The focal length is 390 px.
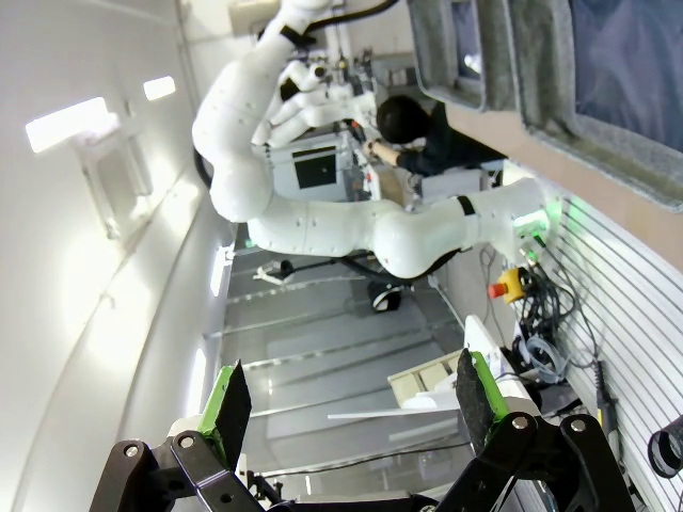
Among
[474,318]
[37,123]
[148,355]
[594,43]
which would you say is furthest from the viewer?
[148,355]

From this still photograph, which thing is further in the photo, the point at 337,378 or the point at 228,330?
the point at 228,330

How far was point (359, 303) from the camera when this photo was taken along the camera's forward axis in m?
4.225

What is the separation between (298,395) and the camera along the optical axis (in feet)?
11.539

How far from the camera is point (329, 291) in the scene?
435.0cm

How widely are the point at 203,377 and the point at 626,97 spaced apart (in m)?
3.382

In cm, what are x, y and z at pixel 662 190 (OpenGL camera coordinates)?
(29.9, 7.2, -26.6)

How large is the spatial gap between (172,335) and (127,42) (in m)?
2.829

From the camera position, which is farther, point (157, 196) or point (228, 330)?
point (228, 330)

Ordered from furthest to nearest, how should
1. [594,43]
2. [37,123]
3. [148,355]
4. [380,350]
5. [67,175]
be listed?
1. [380,350]
2. [148,355]
3. [67,175]
4. [37,123]
5. [594,43]

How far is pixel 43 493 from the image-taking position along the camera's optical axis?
1132 mm

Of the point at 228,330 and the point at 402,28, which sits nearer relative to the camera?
the point at 402,28

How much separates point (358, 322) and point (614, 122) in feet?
12.377

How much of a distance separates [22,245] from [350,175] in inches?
86.28

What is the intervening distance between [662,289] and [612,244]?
136 mm

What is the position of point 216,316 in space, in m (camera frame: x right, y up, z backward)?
(-1.255, -0.493, -3.831)

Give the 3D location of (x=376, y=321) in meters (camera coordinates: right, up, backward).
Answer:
(0.386, -0.561, -4.047)

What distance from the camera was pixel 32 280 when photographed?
1.520 m

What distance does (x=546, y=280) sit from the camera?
2.576 feet

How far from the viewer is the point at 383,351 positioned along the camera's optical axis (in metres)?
3.763

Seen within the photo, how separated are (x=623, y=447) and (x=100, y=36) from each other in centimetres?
397.3

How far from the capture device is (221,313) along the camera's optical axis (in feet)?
12.972

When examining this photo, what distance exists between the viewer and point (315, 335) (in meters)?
3.974
